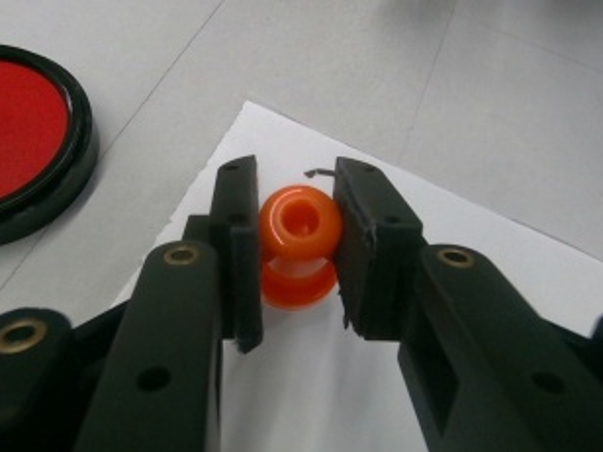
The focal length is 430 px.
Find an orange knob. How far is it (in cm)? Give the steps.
Location: (298, 212)
Edge pixels: (301, 186), (301, 308)
Span in the image = 308 - 186 = 122 px
Physical span ≈ 3.0 cm
Depth = focal length * physical span / span in the image = 430 * 3.0 / 122 = 10.6 cm
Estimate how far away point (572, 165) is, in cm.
16.2
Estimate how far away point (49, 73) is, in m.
0.135
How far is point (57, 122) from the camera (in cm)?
12.9
